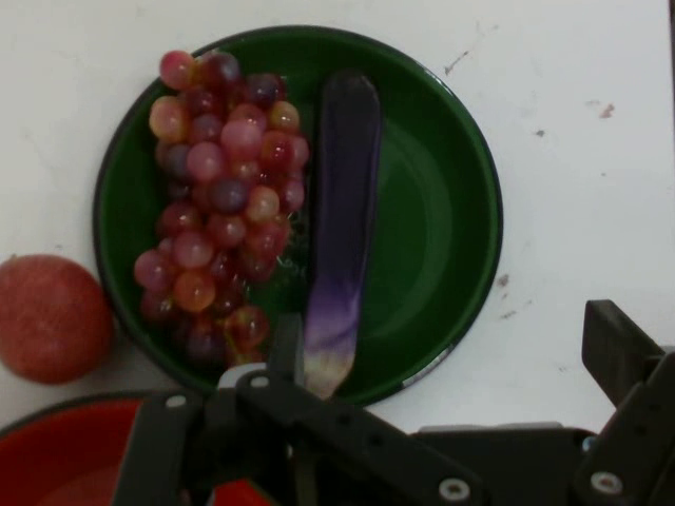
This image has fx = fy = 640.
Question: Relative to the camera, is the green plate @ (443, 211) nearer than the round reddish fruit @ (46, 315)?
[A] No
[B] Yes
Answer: [A] No

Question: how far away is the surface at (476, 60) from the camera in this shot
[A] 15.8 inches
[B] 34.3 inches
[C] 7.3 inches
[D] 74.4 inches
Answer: [A] 15.8 inches

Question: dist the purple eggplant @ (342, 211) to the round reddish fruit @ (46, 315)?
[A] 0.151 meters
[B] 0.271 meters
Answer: [A] 0.151 meters

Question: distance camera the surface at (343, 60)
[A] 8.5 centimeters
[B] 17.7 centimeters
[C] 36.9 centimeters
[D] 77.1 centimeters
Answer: [C] 36.9 centimeters

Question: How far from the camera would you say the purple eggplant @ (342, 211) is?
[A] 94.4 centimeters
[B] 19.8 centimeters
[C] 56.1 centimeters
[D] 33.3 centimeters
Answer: [D] 33.3 centimeters

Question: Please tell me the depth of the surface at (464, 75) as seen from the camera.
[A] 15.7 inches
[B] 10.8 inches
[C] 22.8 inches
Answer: [A] 15.7 inches

